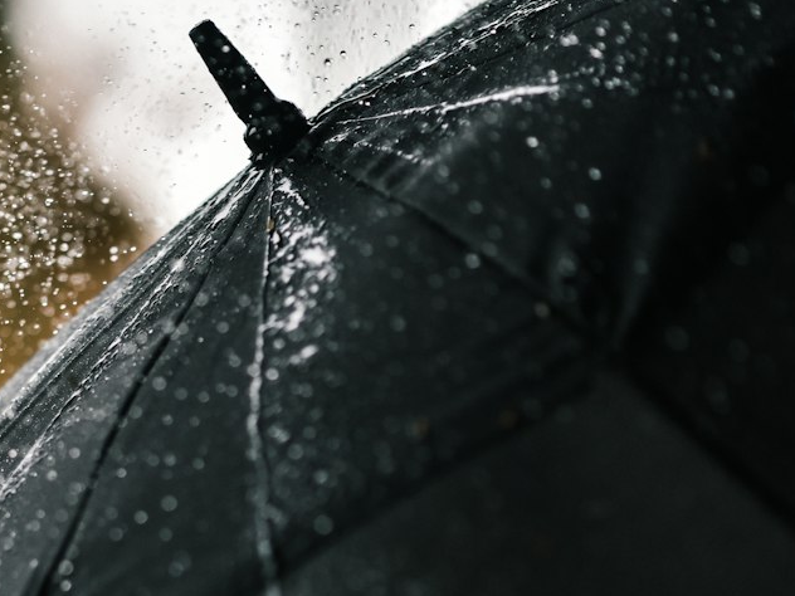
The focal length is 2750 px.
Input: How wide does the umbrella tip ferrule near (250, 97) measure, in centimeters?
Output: approx. 1.8 cm
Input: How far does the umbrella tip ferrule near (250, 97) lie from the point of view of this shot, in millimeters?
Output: approx. 1242 mm
